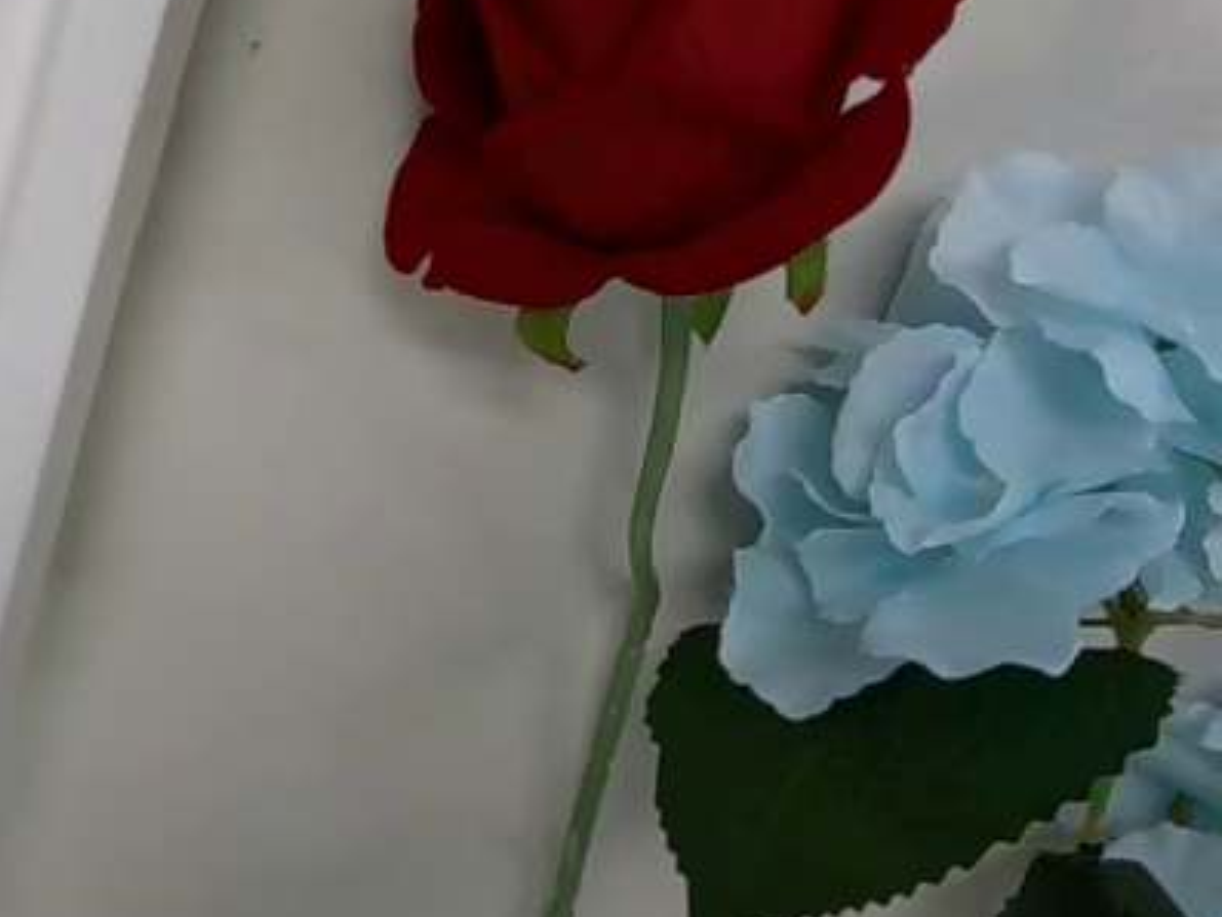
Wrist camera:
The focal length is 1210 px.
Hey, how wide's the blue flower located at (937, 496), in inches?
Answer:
2.7
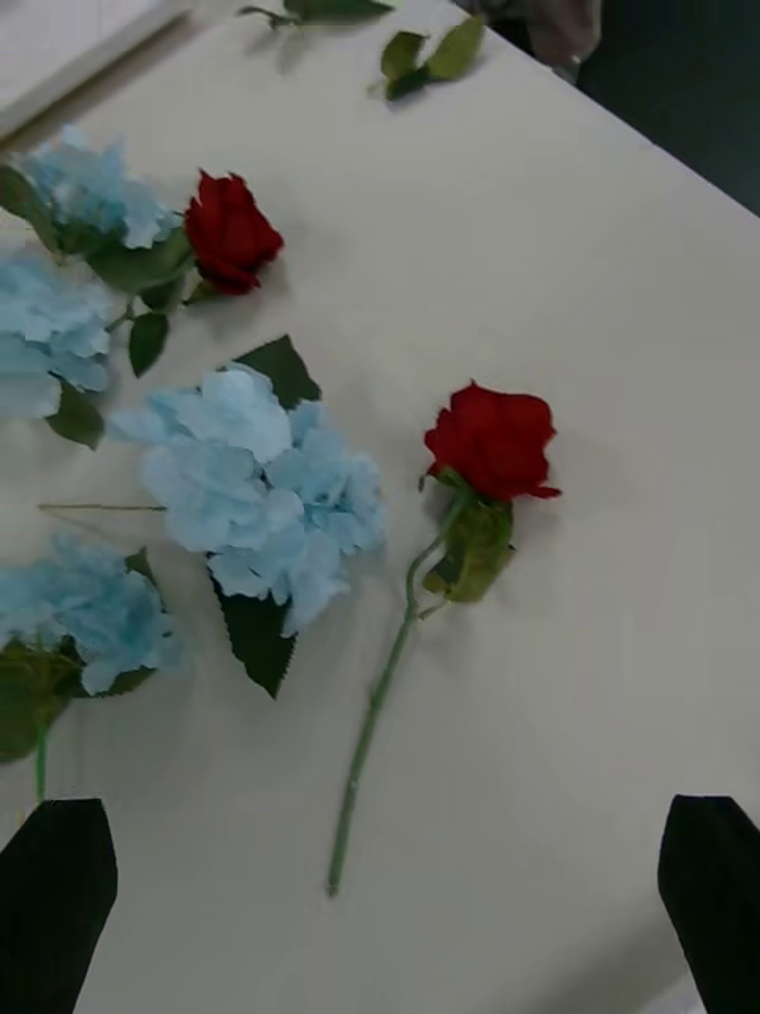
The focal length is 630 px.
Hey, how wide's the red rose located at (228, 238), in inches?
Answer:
2.3
